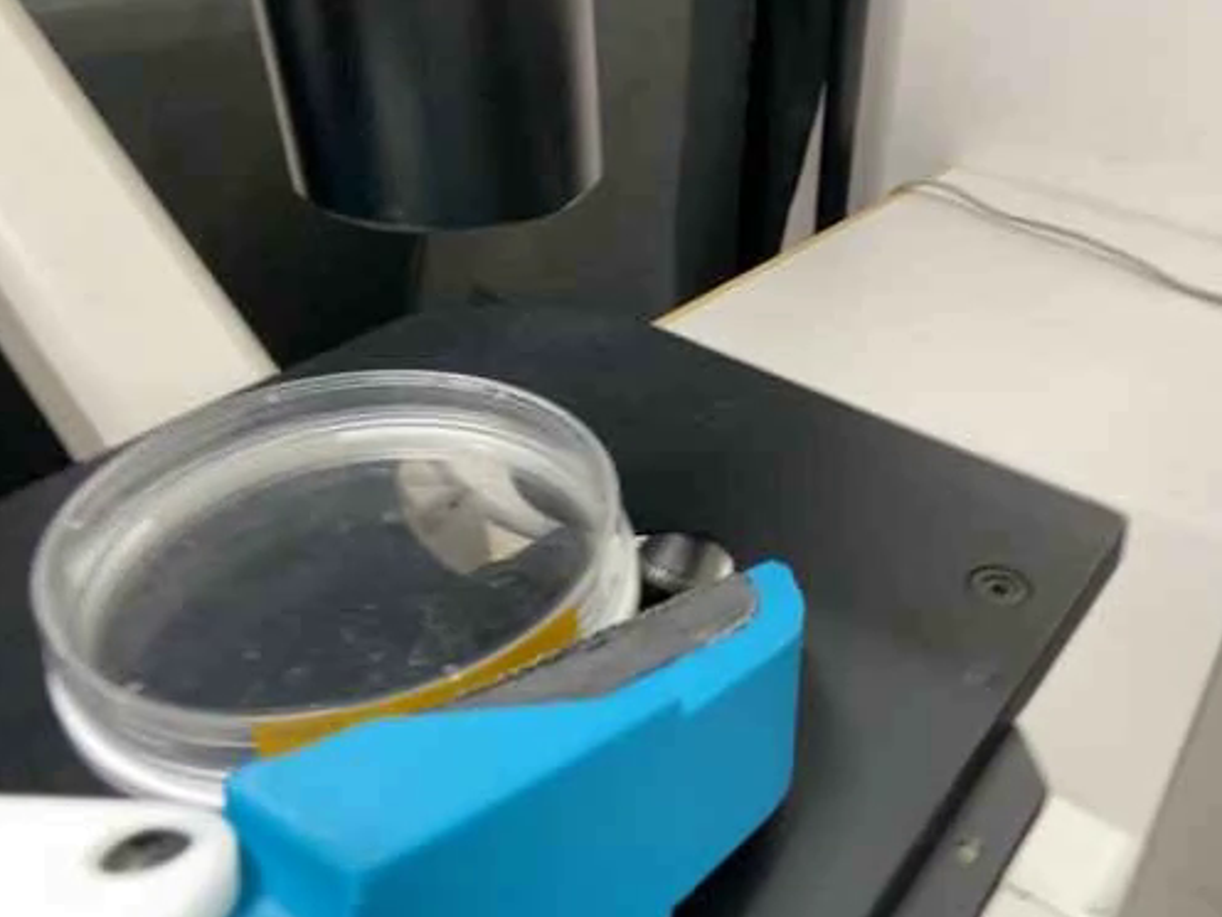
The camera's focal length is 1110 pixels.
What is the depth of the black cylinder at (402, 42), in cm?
14.3
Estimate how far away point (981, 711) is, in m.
0.189
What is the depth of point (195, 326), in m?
0.257
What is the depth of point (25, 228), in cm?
24.0
